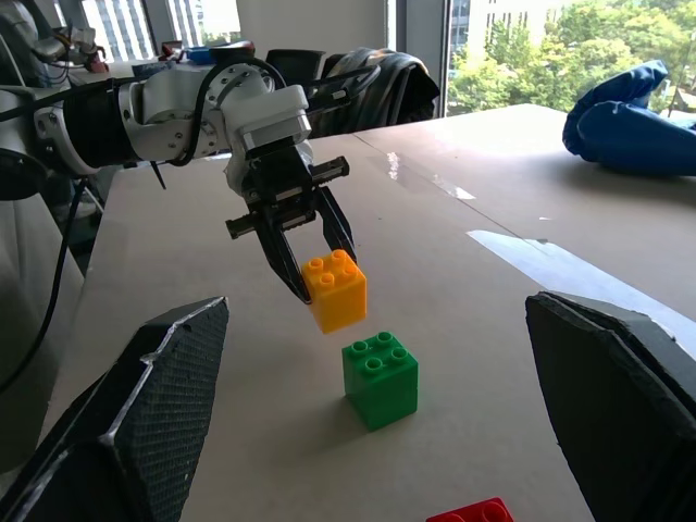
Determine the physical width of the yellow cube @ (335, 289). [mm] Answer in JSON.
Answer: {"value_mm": 35}
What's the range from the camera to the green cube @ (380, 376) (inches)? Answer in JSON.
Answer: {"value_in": 8.6}
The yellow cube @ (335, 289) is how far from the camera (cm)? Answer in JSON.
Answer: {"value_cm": 26.5}
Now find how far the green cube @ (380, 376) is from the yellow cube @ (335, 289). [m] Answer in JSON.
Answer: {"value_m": 0.066}
